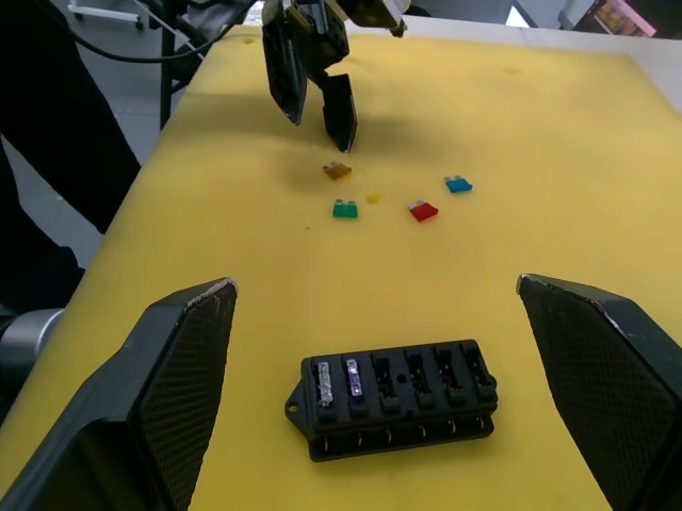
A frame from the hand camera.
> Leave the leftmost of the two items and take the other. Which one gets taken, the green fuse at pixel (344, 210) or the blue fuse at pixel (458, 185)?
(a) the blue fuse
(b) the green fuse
(a)
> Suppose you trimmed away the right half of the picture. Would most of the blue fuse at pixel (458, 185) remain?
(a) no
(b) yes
(a)
